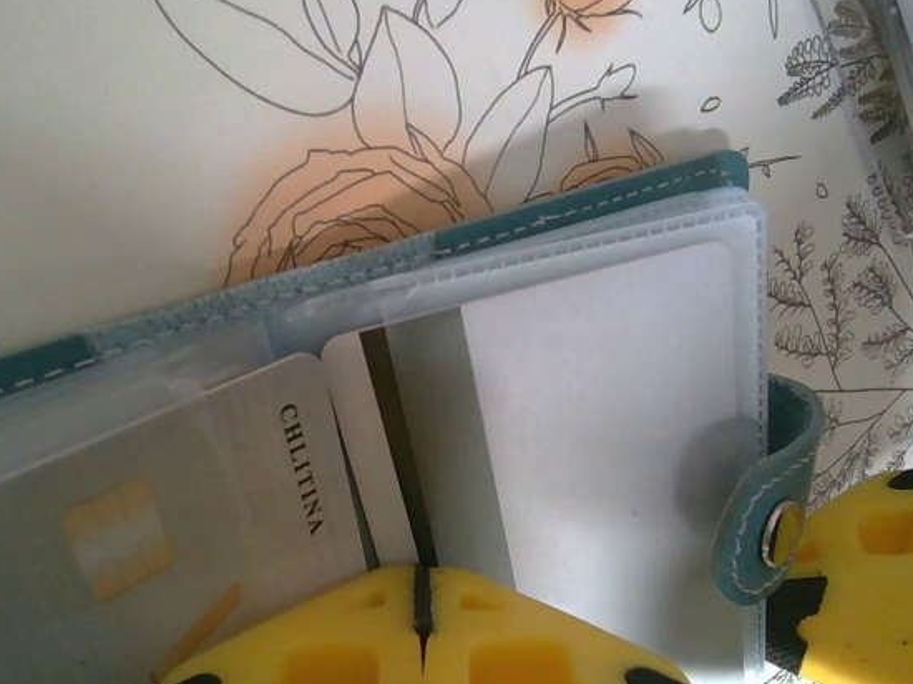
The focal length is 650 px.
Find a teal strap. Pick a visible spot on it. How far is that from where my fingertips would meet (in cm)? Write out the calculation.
Where the fingertips would meet: at (421, 599), depth: about 9.4 cm
Teal strap: at (781, 478), depth: about 8.6 cm
Ahead = object depth - fingertip depth = 8.6 - 9.4 = -0.8 cm
Right of the fingertips: about 4.8 cm
Down from the fingertips: about -1.9 cm
Distance = sqrt(ahead^2 + right^2 + down^2) = sqrt((-0.8)^2 + 4.8^2 + (-1.9)^2) = 5.2 cm
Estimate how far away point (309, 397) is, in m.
0.077
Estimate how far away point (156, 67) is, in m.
0.069
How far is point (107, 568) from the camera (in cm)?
6.6
